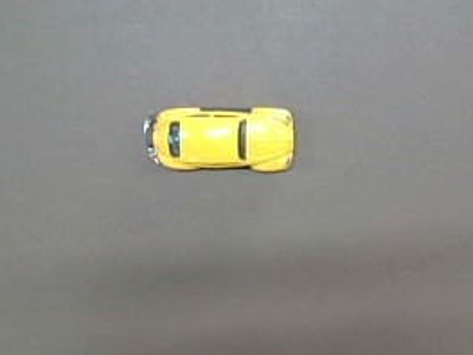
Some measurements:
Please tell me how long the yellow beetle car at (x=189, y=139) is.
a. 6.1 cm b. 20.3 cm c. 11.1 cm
c. 11.1 cm

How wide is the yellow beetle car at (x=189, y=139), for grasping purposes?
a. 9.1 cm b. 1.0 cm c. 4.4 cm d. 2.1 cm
c. 4.4 cm

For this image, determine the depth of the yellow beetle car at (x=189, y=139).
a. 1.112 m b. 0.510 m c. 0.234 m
b. 0.510 m

